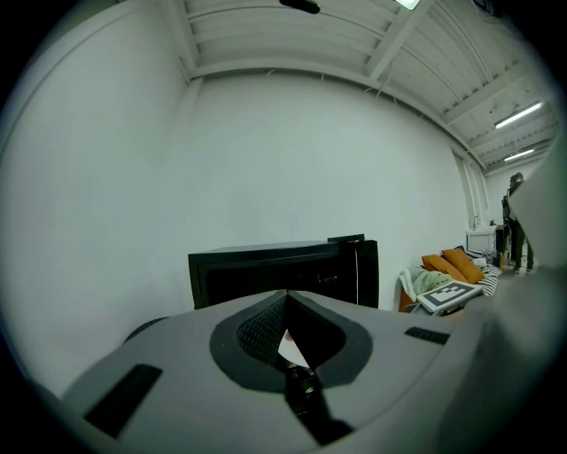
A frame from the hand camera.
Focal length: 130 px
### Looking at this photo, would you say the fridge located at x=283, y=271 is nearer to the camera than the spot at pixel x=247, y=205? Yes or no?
Yes.

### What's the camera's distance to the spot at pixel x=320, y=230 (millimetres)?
The camera is separated from the spot at pixel x=320, y=230 by 831mm.

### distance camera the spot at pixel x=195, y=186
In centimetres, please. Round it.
The distance between the lens and the spot at pixel x=195, y=186 is 76cm.

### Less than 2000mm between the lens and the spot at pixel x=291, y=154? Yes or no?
Yes.

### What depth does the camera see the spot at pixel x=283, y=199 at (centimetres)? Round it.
Relative to the camera, the spot at pixel x=283, y=199 sits at a depth of 82cm.

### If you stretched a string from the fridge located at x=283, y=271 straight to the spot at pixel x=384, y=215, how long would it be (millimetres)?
distance from the fridge located at x=283, y=271 to the spot at pixel x=384, y=215 is roughly 892mm

